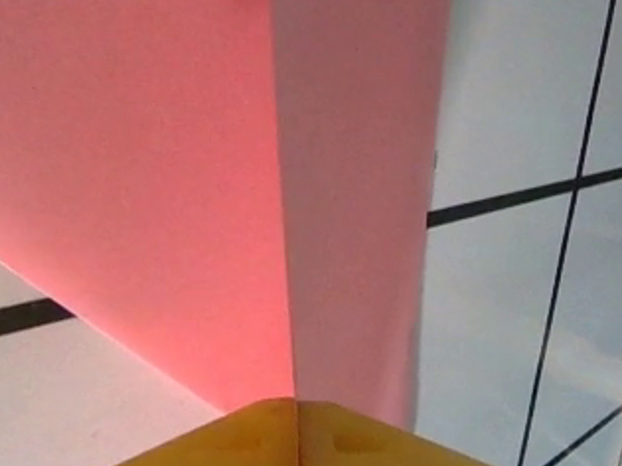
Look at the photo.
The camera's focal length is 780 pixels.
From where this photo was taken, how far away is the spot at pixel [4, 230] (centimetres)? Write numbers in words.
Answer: ten centimetres
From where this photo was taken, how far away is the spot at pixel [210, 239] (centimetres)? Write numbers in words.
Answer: twelve centimetres
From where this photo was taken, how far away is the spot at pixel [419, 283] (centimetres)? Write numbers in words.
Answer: seventeen centimetres
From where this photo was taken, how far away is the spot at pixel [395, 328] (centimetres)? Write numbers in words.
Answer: seventeen centimetres
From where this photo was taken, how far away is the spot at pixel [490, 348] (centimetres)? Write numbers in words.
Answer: twenty-one centimetres
